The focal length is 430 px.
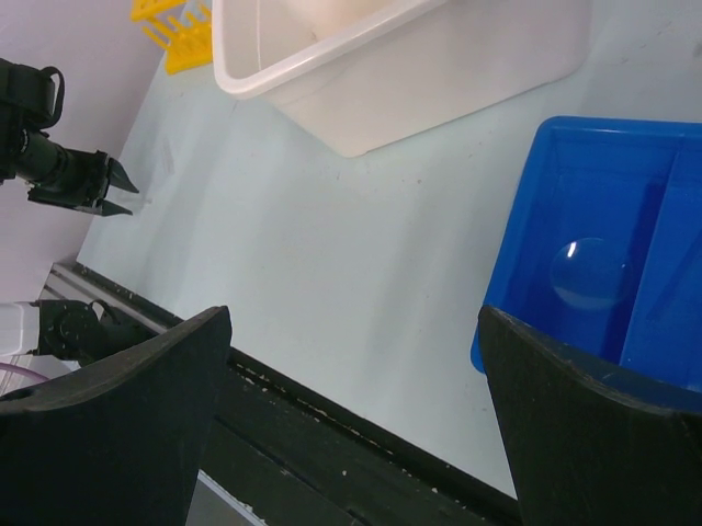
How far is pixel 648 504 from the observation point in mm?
66

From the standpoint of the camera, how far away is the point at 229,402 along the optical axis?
50.0cm

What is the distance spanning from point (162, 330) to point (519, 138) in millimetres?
503

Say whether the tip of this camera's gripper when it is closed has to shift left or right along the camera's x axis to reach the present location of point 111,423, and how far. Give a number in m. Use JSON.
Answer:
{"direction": "left", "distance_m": 0.044}

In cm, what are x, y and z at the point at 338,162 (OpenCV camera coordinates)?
(-2.1, -12.3, 51.4)

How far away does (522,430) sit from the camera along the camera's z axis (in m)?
0.110

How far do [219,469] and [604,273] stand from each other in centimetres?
44.2

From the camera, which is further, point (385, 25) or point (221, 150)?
point (221, 150)

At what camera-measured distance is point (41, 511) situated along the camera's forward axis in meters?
0.065

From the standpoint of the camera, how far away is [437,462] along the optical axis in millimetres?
381

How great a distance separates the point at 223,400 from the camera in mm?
506

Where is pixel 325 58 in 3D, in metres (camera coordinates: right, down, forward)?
(-0.023, -0.157, 0.323)

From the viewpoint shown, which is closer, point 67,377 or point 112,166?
point 67,377

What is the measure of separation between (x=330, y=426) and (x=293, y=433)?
1.76 inches

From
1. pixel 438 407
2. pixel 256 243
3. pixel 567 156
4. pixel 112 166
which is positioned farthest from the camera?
pixel 112 166

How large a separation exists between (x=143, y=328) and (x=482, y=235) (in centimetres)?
47.2

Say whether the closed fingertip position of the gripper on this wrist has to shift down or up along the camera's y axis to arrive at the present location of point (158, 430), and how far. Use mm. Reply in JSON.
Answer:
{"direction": "down", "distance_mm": 20}

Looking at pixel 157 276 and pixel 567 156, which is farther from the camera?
pixel 157 276

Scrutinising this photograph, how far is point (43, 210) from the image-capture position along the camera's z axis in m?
0.725

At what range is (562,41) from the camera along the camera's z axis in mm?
358

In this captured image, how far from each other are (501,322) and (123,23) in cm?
88.5

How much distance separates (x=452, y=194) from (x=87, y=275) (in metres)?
0.626

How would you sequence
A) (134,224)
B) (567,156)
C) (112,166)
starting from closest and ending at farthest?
(567,156)
(112,166)
(134,224)

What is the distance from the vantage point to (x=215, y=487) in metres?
0.481

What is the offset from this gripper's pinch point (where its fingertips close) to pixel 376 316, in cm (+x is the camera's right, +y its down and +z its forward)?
(2.3, 3.5, 29.2)

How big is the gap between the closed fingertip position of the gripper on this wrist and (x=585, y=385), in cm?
8.3

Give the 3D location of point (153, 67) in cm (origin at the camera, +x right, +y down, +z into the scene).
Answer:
(-38.6, -37.7, 80.7)
